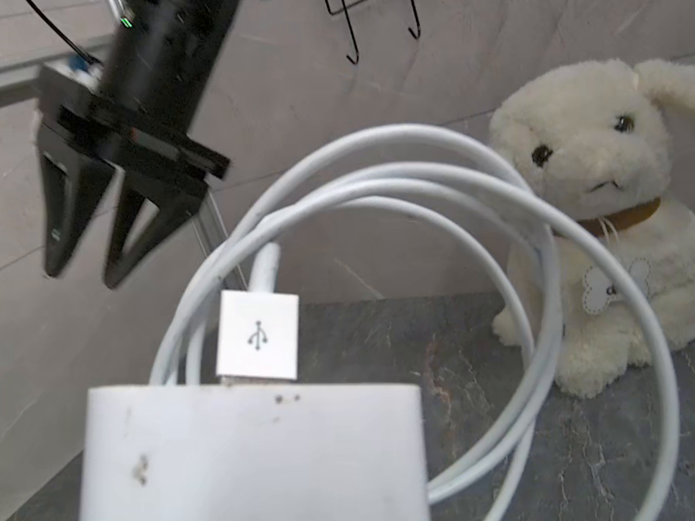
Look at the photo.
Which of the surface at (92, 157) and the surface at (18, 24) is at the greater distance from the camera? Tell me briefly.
The surface at (18, 24), by depth.
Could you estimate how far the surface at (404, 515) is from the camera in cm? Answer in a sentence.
The surface at (404, 515) sits about 7.0 cm away.
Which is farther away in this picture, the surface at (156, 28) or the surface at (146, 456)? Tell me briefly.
Looks like the surface at (156, 28).
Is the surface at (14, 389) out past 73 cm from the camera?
no
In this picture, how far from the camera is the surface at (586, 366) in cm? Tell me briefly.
Approximately 42.9 cm.
